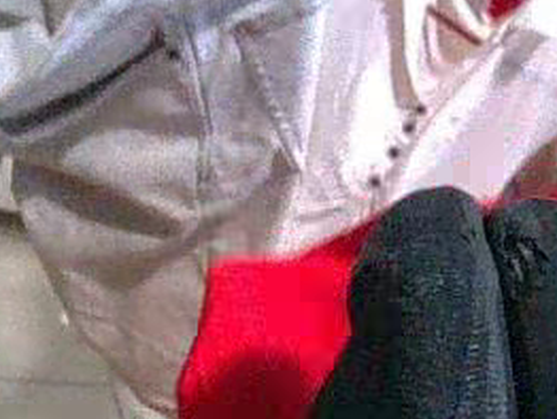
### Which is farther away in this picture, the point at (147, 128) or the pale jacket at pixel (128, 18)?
The point at (147, 128)

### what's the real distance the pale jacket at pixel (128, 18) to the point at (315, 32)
115 mm

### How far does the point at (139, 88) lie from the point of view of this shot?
600 mm

